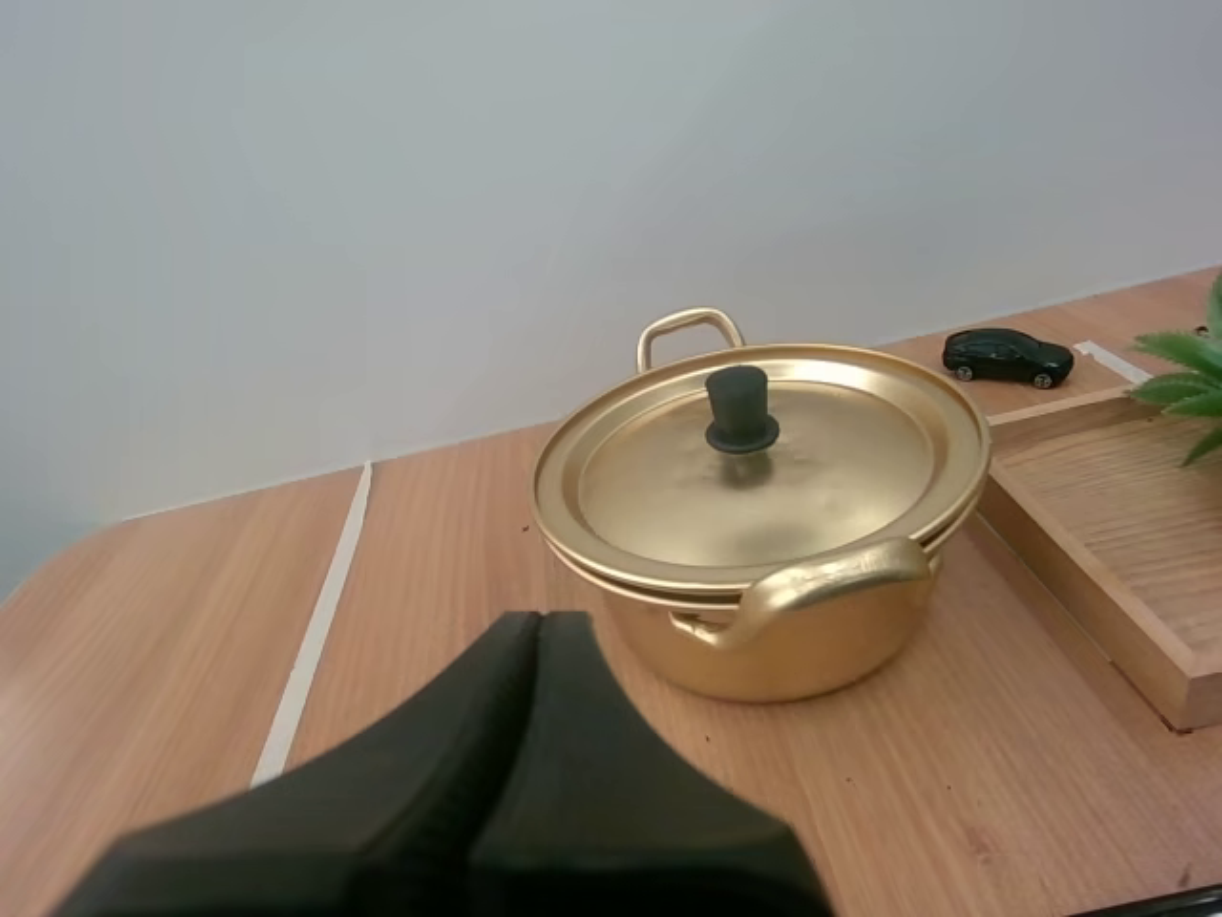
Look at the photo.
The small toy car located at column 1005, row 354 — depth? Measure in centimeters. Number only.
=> 41.9
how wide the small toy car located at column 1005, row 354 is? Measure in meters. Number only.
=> 0.030
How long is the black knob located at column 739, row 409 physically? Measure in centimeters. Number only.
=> 3.3
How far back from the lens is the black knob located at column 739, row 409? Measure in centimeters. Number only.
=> 27.0
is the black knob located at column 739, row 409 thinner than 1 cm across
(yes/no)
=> no
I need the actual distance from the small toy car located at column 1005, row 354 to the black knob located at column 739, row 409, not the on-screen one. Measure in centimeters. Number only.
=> 23.2
